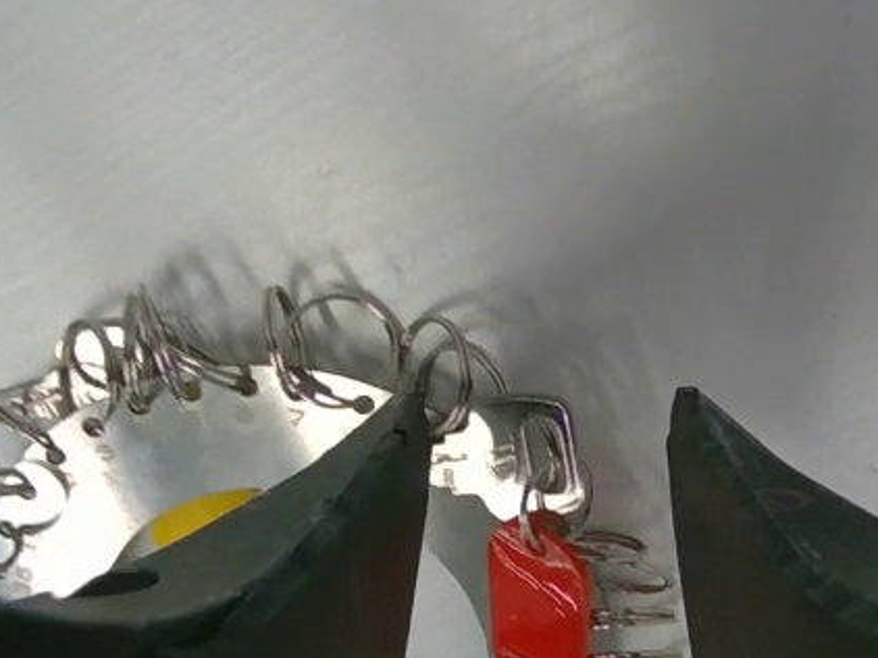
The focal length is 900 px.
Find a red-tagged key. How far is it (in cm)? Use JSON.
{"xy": [537, 573], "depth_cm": 16.8}
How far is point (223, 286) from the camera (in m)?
0.181
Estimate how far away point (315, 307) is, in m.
0.179
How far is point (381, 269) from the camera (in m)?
0.175
